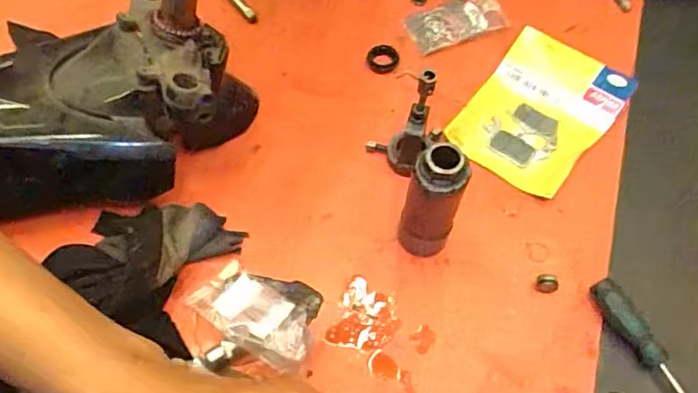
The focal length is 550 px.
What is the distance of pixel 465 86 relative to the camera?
28.33 inches

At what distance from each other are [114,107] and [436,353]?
16.33 inches

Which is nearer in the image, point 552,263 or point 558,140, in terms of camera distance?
point 552,263

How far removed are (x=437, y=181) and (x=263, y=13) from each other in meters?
0.45

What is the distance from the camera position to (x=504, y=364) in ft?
1.79

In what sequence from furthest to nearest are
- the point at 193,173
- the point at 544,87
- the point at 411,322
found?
the point at 544,87 > the point at 193,173 > the point at 411,322

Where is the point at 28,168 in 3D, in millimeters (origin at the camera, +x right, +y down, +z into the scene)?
(-334, -29, 557)

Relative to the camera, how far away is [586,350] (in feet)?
1.81

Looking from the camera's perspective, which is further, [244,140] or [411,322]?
[244,140]

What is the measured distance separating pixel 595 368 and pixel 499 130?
28.9cm

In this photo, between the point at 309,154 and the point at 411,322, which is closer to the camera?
the point at 411,322

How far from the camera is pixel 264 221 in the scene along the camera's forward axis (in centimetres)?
62.0

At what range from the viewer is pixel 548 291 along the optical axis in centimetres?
58.2

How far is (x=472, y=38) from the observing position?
76.6 centimetres

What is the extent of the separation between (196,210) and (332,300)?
178 mm

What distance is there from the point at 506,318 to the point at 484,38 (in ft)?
1.26

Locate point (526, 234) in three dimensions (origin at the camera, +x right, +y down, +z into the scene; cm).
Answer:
(19.4, 4.3, 61.5)

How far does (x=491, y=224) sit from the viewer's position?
62.0 centimetres

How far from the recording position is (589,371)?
54.3cm

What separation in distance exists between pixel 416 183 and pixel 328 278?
15.4cm

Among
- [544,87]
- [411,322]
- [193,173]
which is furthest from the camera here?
[544,87]

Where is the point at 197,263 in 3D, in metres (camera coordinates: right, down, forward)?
(-0.164, 0.072, 0.584)

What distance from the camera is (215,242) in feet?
1.96
